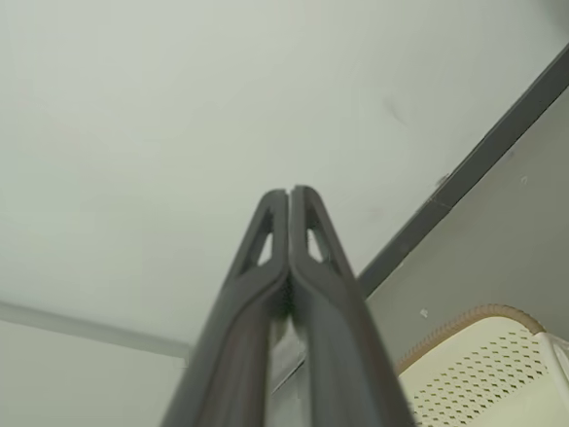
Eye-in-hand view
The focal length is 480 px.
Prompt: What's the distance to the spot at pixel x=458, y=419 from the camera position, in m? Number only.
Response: 0.597

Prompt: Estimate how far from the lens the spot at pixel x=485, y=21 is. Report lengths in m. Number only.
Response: 0.554

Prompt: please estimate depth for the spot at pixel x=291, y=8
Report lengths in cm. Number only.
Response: 52.1

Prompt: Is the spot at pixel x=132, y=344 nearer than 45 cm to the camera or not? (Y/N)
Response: N.

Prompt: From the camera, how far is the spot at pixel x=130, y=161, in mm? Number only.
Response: 643

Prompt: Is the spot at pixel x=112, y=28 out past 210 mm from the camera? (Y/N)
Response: Y.

